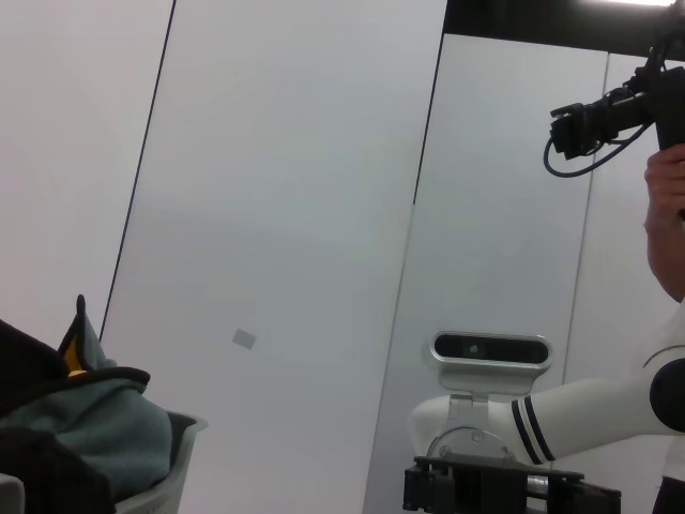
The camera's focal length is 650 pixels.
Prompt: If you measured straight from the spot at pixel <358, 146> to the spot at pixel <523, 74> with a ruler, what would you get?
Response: Approx. 61.3 centimeters

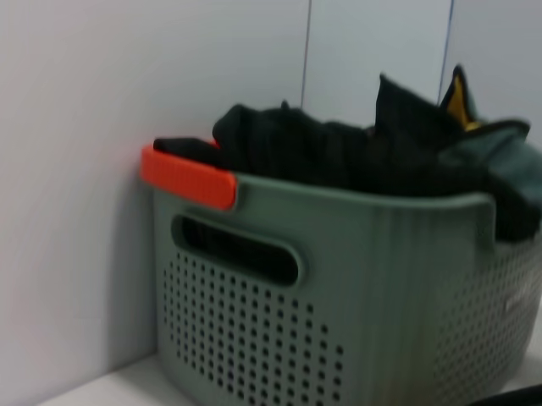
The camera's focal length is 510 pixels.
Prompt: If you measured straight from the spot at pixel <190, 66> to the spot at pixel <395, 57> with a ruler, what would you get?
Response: Approx. 38.0 centimeters

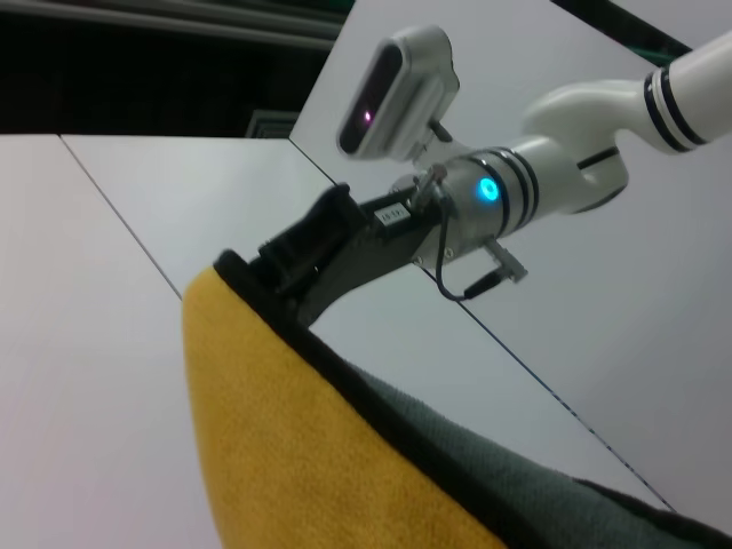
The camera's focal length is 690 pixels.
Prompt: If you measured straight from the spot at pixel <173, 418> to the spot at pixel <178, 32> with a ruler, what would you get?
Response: Approx. 155.2 centimeters

